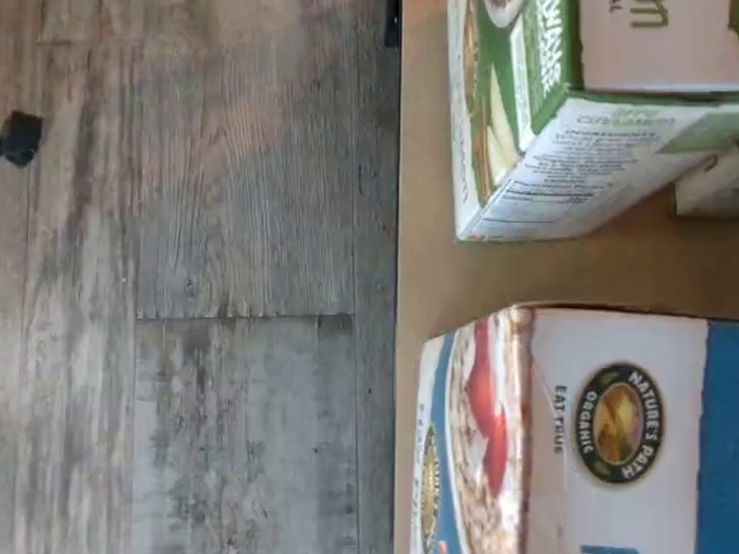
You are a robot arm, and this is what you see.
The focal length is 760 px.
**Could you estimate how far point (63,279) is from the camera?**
The depth is 47.4 cm.

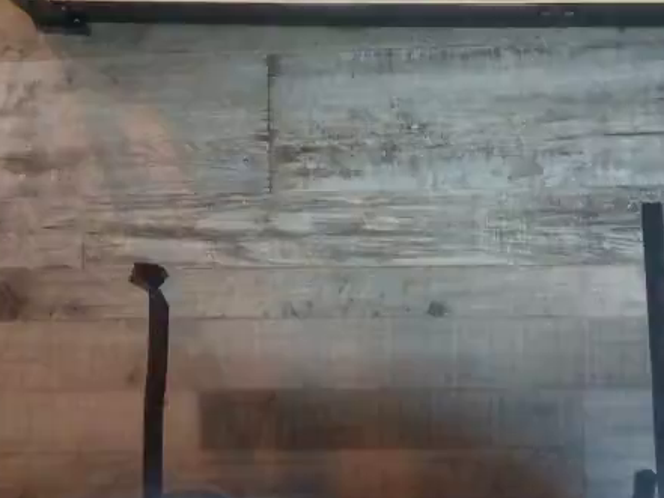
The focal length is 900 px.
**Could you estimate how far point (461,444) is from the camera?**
The depth is 82.8 cm.

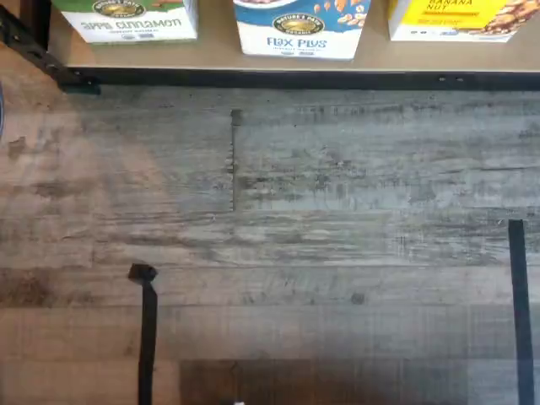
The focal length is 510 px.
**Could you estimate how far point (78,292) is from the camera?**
The depth is 64.5 cm.

